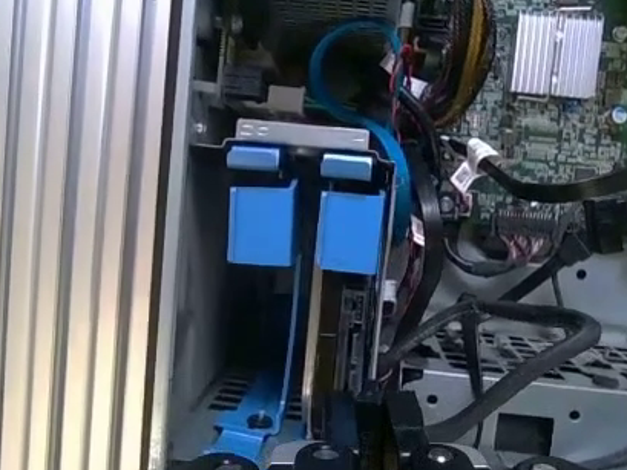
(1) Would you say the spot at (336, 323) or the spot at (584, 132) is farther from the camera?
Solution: the spot at (584, 132)
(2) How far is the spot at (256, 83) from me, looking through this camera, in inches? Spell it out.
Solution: nine inches
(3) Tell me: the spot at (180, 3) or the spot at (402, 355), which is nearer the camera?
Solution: the spot at (180, 3)
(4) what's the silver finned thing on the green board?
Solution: it's a heatsink on a circuit board.
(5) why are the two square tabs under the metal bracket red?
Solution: they're actually blue
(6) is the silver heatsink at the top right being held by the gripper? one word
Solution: no
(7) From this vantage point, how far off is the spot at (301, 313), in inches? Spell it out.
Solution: ten inches
